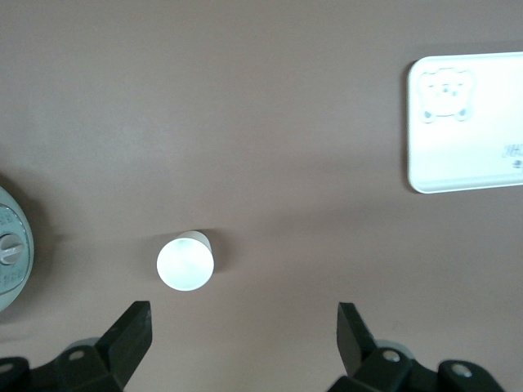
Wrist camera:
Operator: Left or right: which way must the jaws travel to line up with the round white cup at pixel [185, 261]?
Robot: left
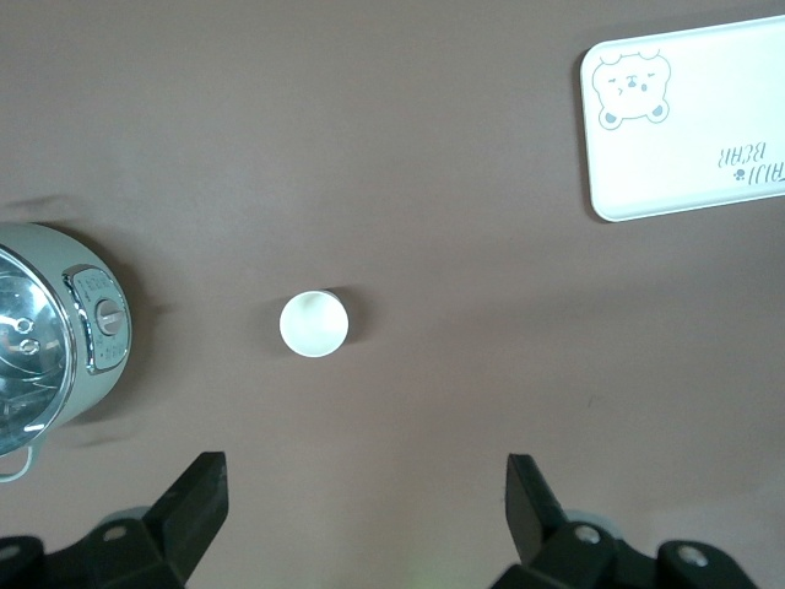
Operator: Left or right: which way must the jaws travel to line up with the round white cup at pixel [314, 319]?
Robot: left
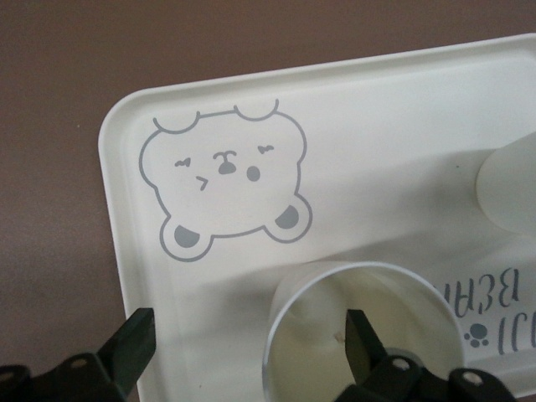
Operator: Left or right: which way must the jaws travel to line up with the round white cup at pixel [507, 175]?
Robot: right
